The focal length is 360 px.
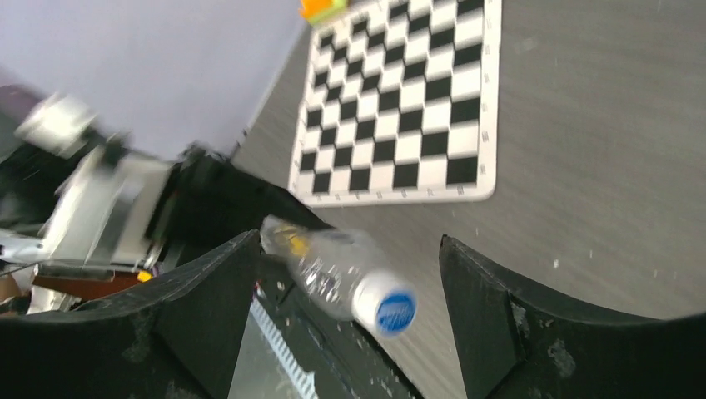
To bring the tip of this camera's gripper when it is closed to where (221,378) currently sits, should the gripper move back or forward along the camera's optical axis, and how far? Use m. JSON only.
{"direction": "back", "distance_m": 0.041}

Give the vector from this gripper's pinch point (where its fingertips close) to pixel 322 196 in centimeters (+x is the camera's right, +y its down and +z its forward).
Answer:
(-4.6, -2.3, 39.1)

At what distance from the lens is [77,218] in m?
0.155

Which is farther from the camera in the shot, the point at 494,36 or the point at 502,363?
the point at 494,36

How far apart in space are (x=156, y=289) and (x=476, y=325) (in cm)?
8.5

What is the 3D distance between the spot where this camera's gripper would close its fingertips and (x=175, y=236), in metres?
0.118

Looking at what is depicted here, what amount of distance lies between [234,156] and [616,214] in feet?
2.124

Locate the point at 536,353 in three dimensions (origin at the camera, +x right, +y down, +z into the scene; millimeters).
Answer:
(35, 30, 69)

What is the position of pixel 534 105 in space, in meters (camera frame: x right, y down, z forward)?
(0.188, -0.099, 0.375)

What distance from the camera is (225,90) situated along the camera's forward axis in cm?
73.0

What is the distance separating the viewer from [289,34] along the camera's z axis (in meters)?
0.739

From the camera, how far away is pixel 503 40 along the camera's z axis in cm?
41.5

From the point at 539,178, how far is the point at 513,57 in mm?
146

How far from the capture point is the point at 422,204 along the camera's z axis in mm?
431

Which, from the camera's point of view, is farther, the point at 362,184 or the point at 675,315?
the point at 362,184

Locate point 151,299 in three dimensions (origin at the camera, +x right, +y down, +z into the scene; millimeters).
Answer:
(-45, 22, 79)

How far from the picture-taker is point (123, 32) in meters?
0.587

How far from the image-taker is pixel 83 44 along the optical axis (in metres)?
0.567

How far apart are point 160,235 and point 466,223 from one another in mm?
297

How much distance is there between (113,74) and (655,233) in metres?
0.770

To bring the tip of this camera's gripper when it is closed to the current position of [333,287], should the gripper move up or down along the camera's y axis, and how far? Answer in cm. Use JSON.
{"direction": "down", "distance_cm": 3.6}

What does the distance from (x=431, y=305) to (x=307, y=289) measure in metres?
0.206

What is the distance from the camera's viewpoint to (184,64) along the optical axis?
66.3cm

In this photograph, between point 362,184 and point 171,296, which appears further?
point 362,184

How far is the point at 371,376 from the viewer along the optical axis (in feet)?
1.368

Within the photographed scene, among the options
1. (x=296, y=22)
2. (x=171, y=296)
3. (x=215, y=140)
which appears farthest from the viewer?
(x=215, y=140)

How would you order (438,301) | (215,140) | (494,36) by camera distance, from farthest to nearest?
(215,140) → (494,36) → (438,301)
